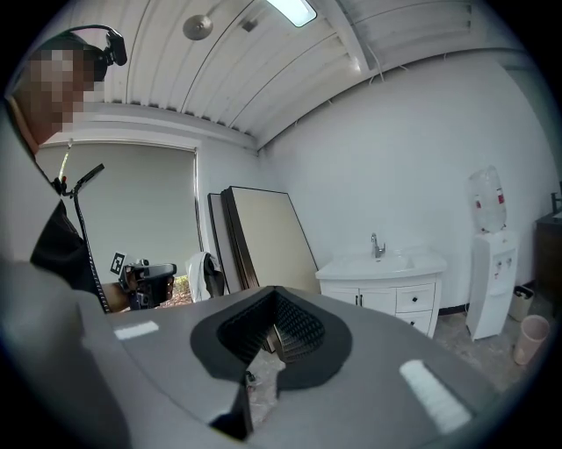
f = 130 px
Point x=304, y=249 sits 167 cm from the camera.
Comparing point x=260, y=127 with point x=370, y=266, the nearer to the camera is point x=370, y=266.
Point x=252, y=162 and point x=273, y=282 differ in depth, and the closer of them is point x=273, y=282.
